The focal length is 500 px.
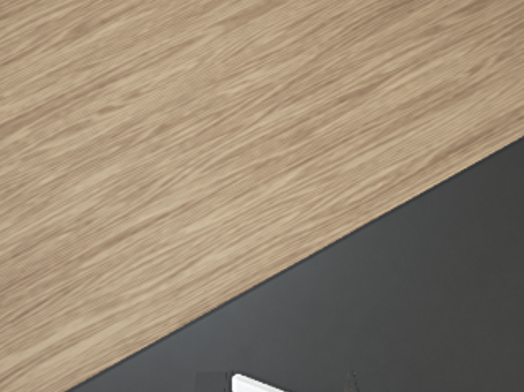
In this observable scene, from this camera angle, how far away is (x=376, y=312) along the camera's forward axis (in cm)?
21.2

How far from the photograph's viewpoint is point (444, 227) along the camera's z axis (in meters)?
0.225

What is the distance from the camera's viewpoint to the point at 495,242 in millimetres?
223

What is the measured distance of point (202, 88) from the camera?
1149mm

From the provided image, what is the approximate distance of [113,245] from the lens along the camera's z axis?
1.027 m

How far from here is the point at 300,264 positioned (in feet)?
0.717

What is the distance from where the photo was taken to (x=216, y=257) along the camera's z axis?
1021mm

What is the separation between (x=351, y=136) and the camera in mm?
1114

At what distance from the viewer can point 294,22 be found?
120.7cm
